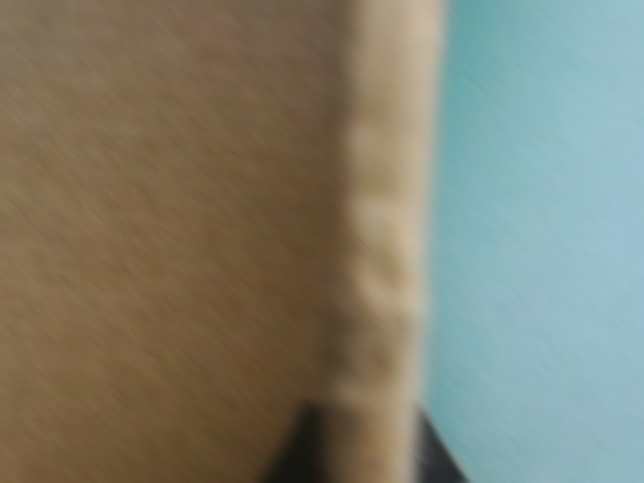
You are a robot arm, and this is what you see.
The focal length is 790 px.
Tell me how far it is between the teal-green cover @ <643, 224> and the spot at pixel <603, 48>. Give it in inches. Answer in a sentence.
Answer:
In the real scene, the teal-green cover @ <643, 224> and the spot at pixel <603, 48> are separated by 3.8in, point to point.
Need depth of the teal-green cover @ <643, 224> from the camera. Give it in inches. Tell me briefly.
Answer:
The teal-green cover @ <643, 224> lies at roughly 14.3in from the camera.
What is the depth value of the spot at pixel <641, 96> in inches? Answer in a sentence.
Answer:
Along the camera's viewing axis, the spot at pixel <641, 96> is 15.1in out.
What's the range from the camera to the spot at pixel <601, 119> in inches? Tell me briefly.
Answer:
The depth at the spot at pixel <601, 119> is 15.1in.
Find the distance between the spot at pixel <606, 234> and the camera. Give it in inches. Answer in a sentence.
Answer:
Looking through the camera, the spot at pixel <606, 234> is about 14.3in away.
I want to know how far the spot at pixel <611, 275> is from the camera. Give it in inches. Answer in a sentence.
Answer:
In camera coordinates, the spot at pixel <611, 275> has a depth of 14.0in.
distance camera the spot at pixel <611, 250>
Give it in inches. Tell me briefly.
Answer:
The depth at the spot at pixel <611, 250> is 14.2in.
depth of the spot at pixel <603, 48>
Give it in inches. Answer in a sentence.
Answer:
The photo places the spot at pixel <603, 48> at a depth of 15.6in.
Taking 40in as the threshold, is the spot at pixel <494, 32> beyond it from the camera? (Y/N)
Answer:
N
